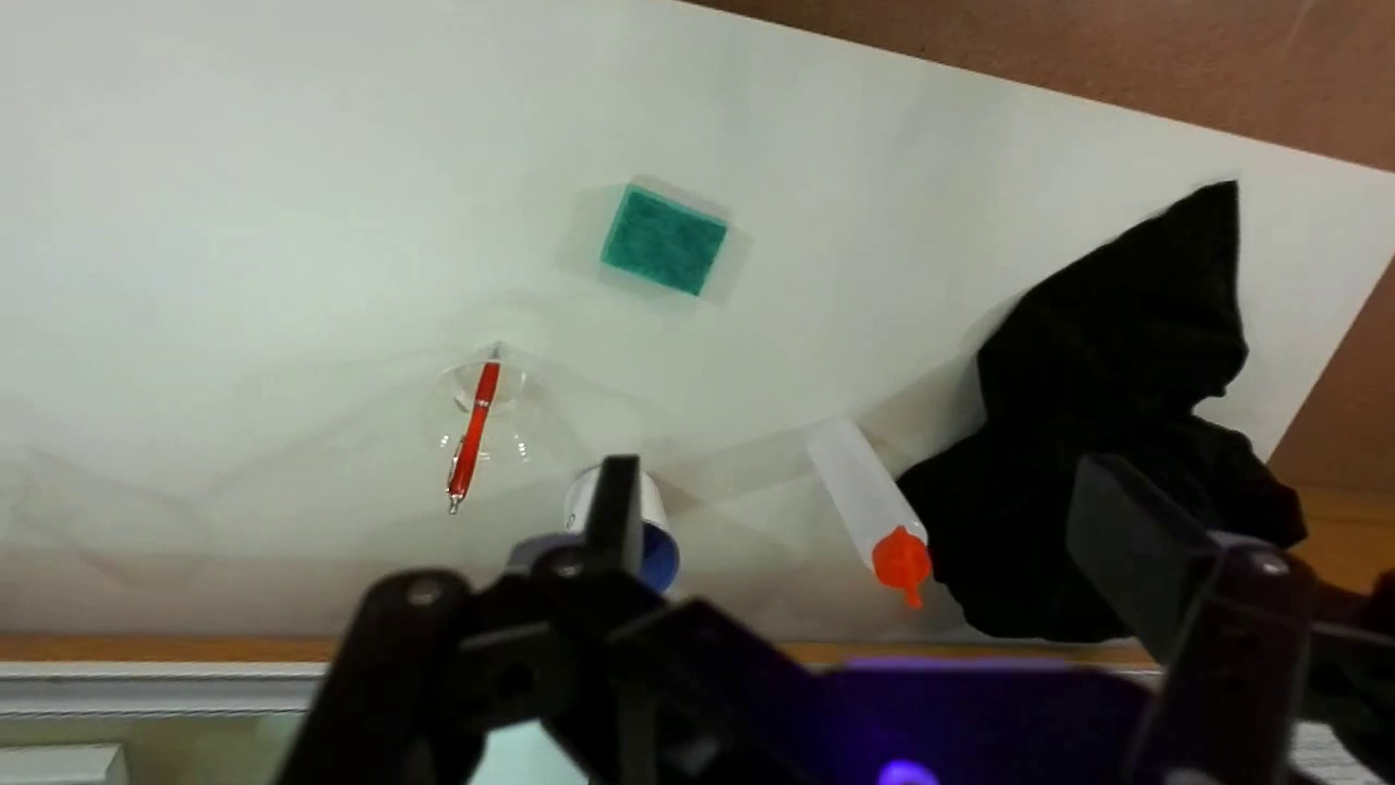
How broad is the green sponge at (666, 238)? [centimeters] ~8.2 cm
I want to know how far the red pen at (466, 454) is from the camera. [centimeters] ~67.0 cm
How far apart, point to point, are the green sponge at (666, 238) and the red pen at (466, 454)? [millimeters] ~248 mm
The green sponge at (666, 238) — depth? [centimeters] ~60.3 cm
